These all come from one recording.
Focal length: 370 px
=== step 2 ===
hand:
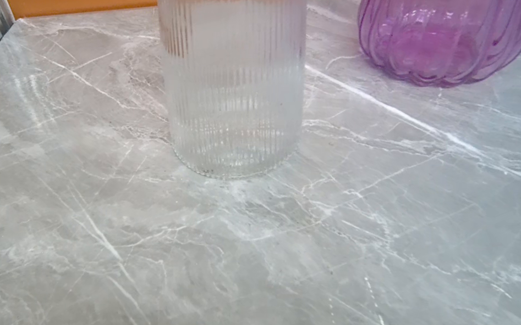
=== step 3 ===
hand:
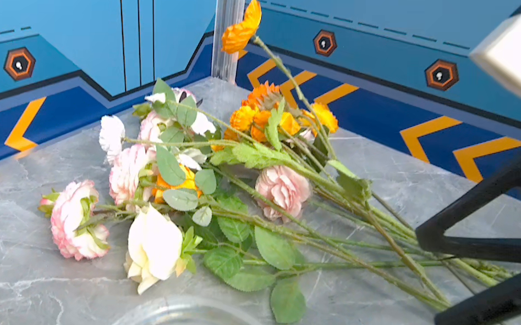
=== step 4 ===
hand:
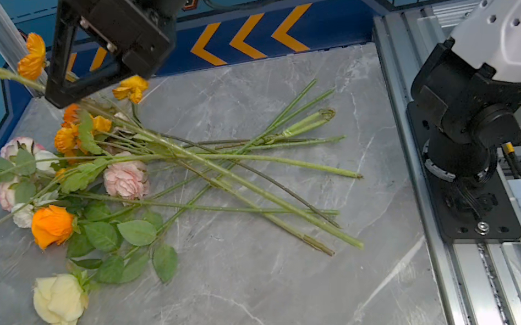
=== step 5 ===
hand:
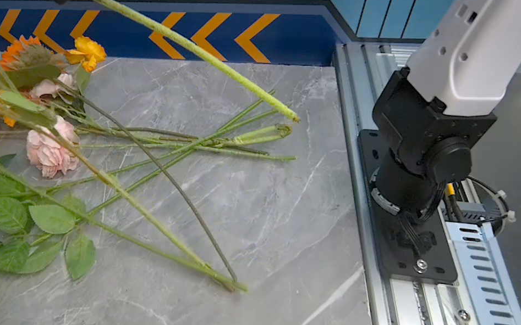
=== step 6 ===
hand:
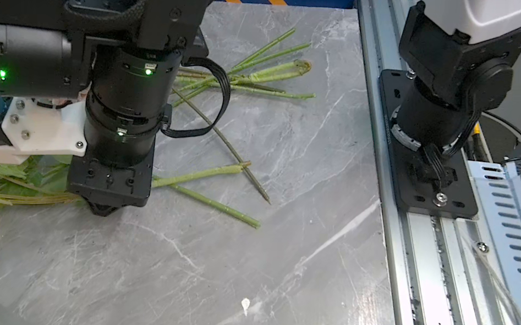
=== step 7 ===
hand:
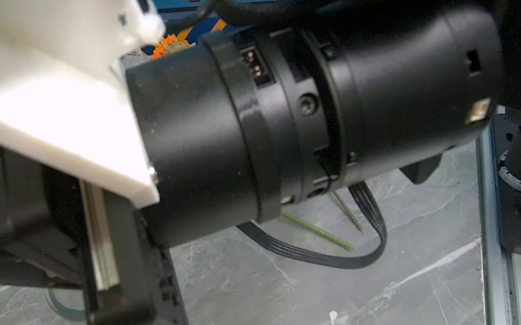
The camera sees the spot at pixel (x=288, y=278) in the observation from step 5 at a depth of 400 mm.
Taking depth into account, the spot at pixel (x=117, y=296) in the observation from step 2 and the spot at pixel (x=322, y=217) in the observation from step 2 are 115 mm apart.
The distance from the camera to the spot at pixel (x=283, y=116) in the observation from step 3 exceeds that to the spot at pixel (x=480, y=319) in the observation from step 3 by 349 mm.
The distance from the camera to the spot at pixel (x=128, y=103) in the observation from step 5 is 555 mm.
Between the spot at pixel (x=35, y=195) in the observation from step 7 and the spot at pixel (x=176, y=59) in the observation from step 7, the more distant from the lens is the spot at pixel (x=176, y=59) in the observation from step 7.
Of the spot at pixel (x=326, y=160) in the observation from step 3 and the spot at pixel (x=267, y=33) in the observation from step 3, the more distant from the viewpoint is the spot at pixel (x=267, y=33) in the observation from step 3.
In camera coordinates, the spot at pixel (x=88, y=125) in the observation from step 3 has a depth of 612 mm.
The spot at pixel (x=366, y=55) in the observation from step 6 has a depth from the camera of 555 mm.
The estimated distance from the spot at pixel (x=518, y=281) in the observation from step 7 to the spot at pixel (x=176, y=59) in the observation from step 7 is 420 mm.
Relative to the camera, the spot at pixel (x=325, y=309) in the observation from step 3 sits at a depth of 380 mm.
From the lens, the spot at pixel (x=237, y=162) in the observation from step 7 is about 101 mm away.
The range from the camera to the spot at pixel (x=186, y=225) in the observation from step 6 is 365 mm.
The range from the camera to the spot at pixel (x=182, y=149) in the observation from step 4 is 537 mm.
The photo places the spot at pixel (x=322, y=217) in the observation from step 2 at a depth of 213 mm.
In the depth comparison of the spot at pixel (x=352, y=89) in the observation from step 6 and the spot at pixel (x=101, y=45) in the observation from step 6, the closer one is the spot at pixel (x=101, y=45) in the observation from step 6.
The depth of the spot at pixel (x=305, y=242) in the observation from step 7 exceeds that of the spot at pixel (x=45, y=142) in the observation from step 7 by 395 mm.
